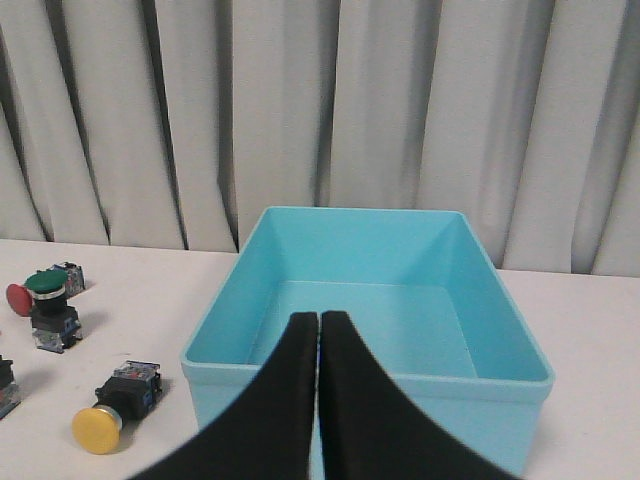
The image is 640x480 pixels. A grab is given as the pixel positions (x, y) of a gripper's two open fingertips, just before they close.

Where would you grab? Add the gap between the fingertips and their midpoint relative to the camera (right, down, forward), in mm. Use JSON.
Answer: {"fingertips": [[17, 311], [84, 295]], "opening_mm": 59, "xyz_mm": [-261, 74, 489]}

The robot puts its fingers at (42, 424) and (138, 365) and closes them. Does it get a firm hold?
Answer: No

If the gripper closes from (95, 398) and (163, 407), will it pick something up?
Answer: Yes

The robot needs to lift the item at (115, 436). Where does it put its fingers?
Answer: [[68, 445], [165, 381]]

